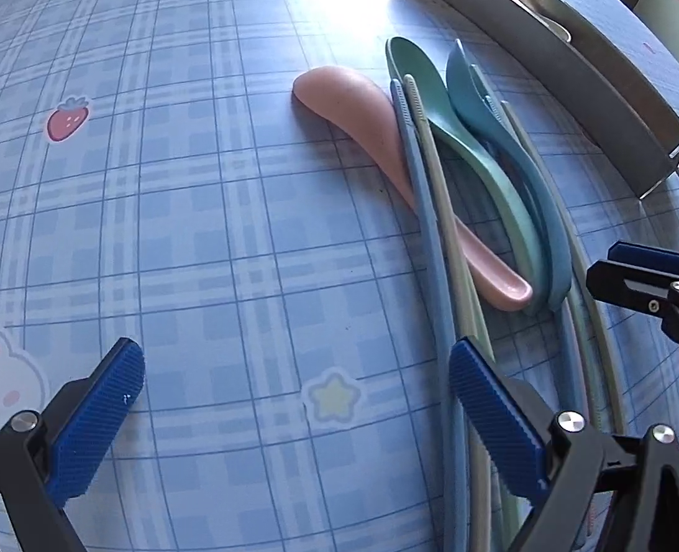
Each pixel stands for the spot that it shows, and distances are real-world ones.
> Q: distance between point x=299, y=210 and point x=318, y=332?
around 4.8 centimeters
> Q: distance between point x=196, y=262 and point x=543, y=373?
around 14.5 centimeters
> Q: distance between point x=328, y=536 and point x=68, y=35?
around 30.3 centimeters
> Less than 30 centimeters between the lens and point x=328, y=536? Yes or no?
yes
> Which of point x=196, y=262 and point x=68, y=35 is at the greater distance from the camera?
point x=68, y=35
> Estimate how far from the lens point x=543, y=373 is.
around 14.1 centimeters
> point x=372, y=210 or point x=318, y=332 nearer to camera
point x=318, y=332
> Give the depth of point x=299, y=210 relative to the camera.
around 14.7 centimeters
